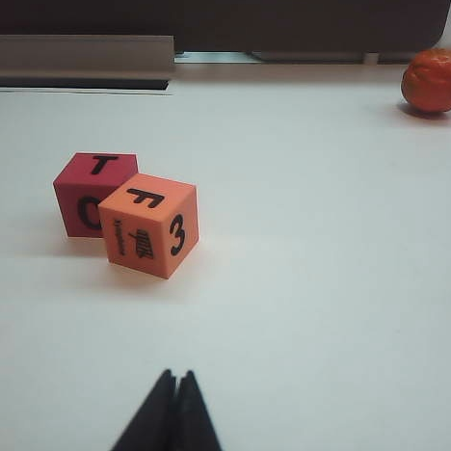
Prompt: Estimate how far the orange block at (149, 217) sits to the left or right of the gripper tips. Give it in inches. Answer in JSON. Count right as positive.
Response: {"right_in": -1.6}

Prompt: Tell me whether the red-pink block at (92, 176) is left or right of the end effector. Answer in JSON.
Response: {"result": "left"}

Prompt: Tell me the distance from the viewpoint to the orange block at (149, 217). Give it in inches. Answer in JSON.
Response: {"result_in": 11.3}

